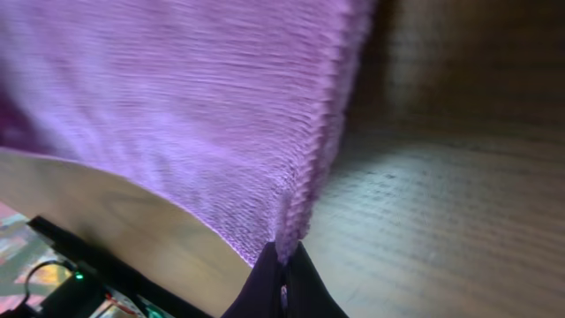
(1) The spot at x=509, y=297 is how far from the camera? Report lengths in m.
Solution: Measured from the camera, the spot at x=509, y=297 is 0.096 m away.
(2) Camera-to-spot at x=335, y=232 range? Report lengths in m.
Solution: From the lens, the spot at x=335, y=232 is about 0.121 m away.
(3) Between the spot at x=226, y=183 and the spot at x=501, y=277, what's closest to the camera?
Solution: Of the spot at x=501, y=277 and the spot at x=226, y=183, the one nearer the lens is the spot at x=501, y=277.
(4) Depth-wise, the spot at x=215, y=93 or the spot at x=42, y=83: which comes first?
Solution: Between the spot at x=215, y=93 and the spot at x=42, y=83, the lens is nearest to the spot at x=215, y=93.
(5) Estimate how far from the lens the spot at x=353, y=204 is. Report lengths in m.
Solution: Along the camera's viewing axis, the spot at x=353, y=204 is 0.105 m out.
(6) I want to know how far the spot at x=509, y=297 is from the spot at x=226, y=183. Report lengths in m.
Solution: A straight line from the spot at x=509, y=297 to the spot at x=226, y=183 would be 0.116 m long.
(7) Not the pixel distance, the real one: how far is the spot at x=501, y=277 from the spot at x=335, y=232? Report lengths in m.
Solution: Measured point to point, the spot at x=501, y=277 and the spot at x=335, y=232 are 0.057 m apart.
